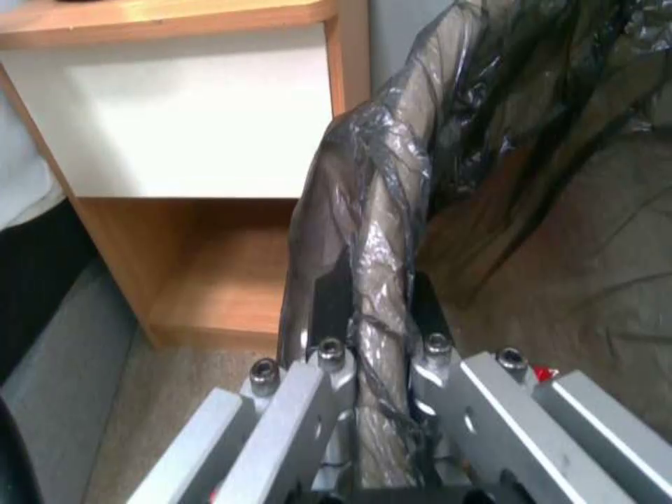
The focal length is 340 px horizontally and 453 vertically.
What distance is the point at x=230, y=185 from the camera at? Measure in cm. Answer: Its depth is about 40.9 cm.
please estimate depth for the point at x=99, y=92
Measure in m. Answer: Roughly 0.371 m.
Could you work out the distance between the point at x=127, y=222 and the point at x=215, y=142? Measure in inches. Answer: About 11.0 in, straight-line.
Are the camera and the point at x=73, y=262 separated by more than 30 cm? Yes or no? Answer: yes
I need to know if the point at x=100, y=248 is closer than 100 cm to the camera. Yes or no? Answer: yes
